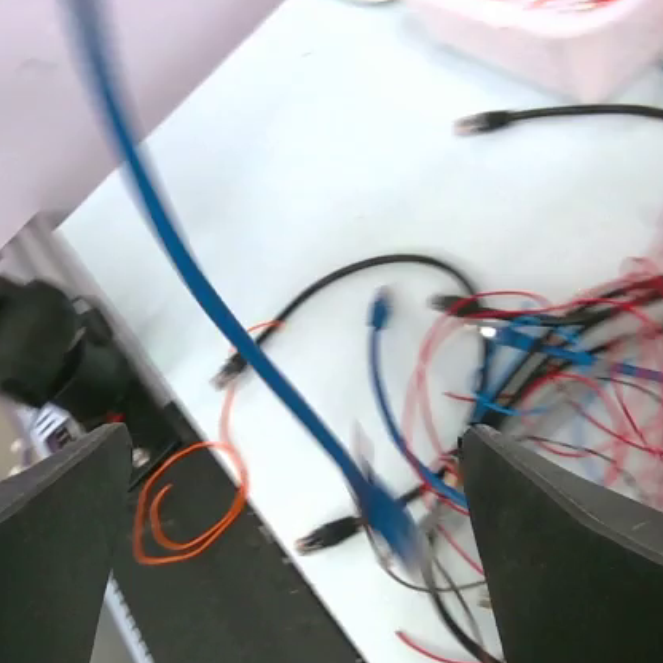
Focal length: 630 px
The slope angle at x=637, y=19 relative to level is 66°.
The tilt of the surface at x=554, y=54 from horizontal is 74°.
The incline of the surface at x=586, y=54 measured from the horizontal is 67°.
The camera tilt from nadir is 37°.
